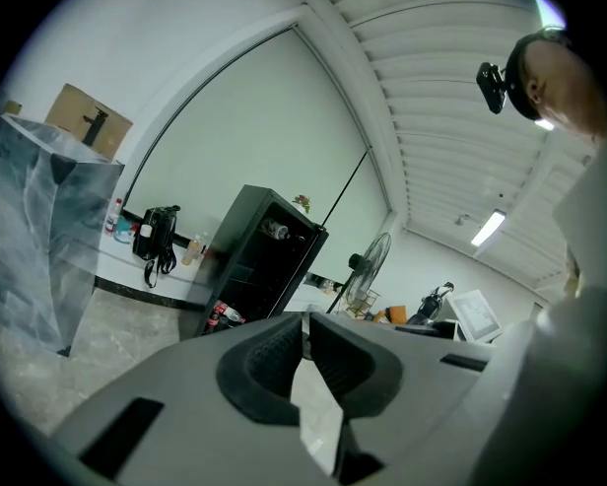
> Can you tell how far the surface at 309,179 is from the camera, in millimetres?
1474 millimetres
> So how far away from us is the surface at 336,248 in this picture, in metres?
2.301 metres
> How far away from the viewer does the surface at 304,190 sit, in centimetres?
148.6 centimetres
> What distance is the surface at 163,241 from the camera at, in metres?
0.682 metres
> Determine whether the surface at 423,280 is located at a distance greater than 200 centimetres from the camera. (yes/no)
yes
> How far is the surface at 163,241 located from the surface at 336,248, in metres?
2.107 metres
